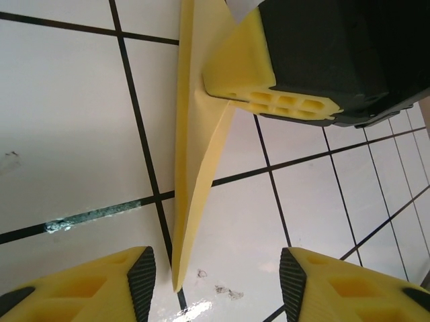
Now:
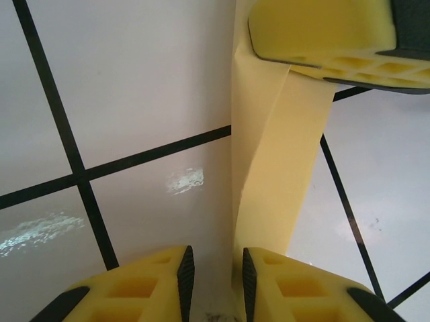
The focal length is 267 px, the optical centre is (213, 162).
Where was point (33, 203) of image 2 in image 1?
[133, 211]
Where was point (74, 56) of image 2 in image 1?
[157, 126]
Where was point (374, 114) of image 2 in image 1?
[300, 177]
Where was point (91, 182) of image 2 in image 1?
[162, 201]
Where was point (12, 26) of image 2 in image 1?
[128, 105]
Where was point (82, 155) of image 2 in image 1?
[158, 185]
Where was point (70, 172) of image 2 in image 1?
[152, 194]
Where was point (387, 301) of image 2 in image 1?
hidden
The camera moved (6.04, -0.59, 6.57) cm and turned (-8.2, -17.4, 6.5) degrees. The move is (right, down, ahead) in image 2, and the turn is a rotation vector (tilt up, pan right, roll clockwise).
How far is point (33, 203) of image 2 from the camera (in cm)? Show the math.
In image 1: (133, 211)
Lens distortion: small
With the camera's turn undone = (133, 211) rotated by (8.2, 17.4, -6.5) degrees = (220, 175)
Disparity in x = 220 − 33 = 187 px
Pixels from centre = 220 − 213 = 7 px
Depth = (focal length × move right − pixels from centre × move ahead) ÷ disparity = (267 × 6.04 − 7 × 6.57) ÷ 187 = (1612.68 − 45.99) ÷ 187 = 1566.69 ÷ 187 = 8.4 cm
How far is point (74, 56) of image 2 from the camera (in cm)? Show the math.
In image 1: (157, 126)
Lens distortion: small
With the camera's turn undone = (157, 126) rotated by (8.2, 17.4, -6.5) degrees = (233, 89)
Disparity in x = 233 − 74 = 159 px
Pixels from centre = 233 − 213 = 20 px
Depth = (focal length × move right − pixels from centre × move ahead) ÷ disparity = (267 × 6.04 − 20 × 6.57) ÷ 159 = (1612.68 − 131.4) ÷ 159 = 1481.28 ÷ 159 = 9.3 cm
